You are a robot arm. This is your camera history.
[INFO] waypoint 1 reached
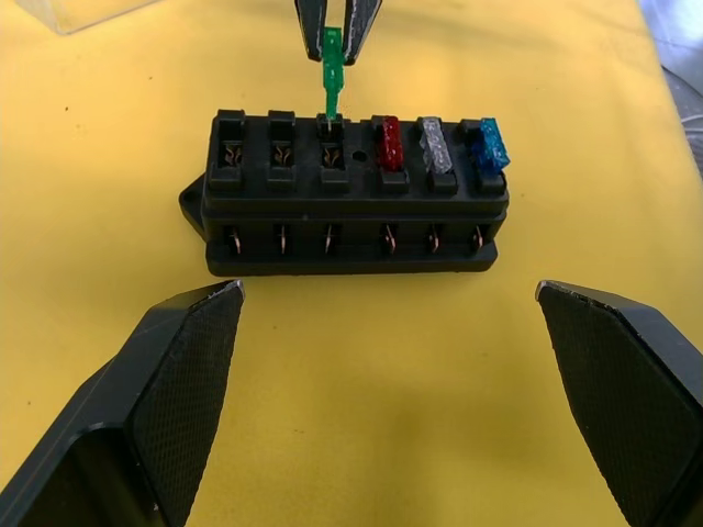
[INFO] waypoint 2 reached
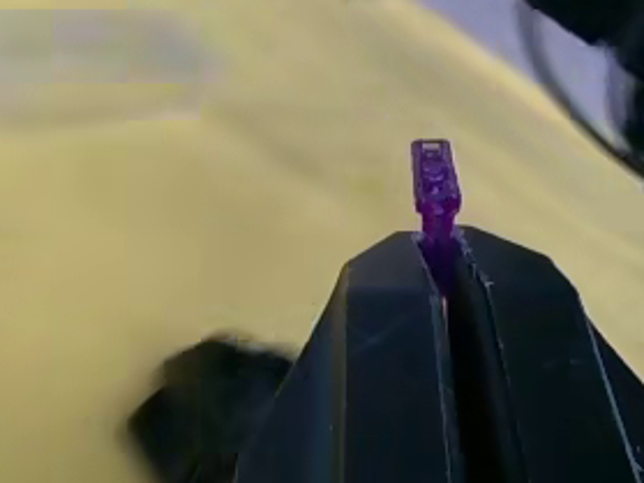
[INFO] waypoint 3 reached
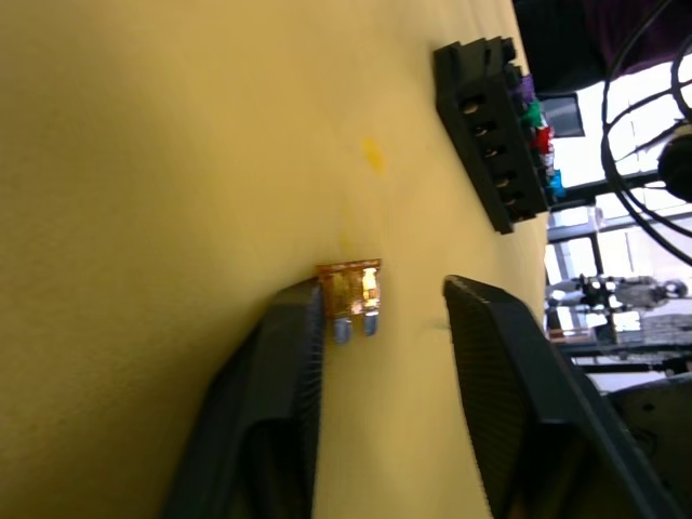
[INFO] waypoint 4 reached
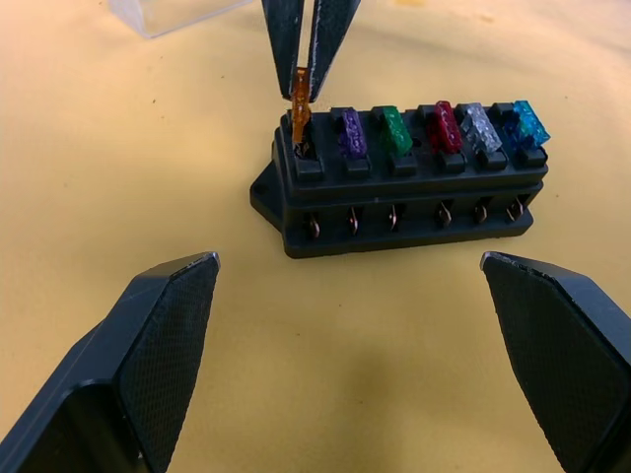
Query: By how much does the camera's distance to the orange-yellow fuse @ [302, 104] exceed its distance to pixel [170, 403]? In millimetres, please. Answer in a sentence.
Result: The extra depth of the orange-yellow fuse @ [302, 104] over pixel [170, 403] is 43 millimetres.
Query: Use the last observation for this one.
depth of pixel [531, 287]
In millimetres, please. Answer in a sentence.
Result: Pixel [531, 287] has a depth from the camera of 79 millimetres.
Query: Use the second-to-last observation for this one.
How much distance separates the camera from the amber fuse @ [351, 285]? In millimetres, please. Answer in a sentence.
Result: The amber fuse @ [351, 285] has a depth from the camera of 97 millimetres.
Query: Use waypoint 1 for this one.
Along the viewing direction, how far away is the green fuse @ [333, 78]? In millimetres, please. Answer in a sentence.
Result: From where the picture was taken, the green fuse @ [333, 78] is about 125 millimetres away.
